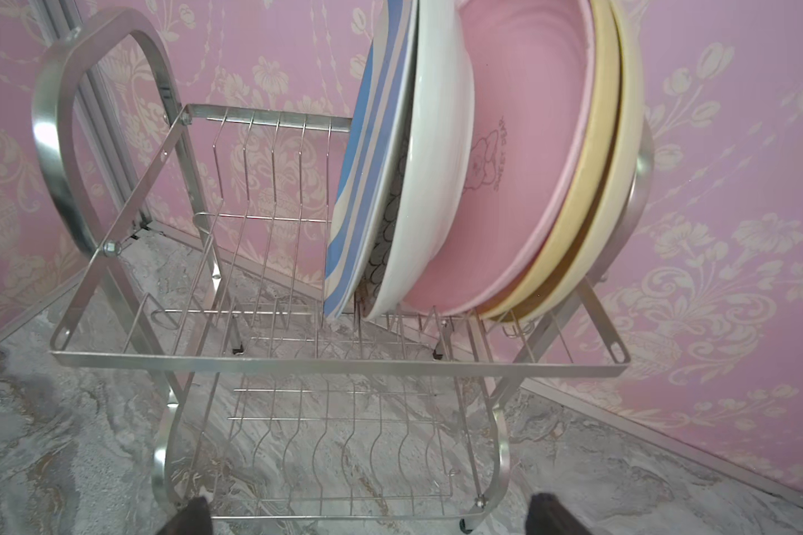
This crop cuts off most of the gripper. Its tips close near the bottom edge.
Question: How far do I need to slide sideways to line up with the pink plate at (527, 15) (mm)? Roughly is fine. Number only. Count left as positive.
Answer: -95

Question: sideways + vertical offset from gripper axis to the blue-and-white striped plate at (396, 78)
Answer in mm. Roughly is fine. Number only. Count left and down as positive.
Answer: -14, -95

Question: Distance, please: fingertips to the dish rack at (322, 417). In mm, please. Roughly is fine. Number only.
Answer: 439

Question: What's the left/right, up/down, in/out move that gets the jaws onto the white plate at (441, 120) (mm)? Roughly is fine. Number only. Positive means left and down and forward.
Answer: -32, -80, 108

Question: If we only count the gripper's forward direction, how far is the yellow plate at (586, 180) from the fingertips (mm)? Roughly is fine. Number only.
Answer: 106

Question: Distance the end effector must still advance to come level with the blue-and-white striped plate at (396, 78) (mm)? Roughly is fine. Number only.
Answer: 113

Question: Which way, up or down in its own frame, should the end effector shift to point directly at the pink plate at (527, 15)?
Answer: up

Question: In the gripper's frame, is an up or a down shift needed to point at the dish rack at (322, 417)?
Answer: down

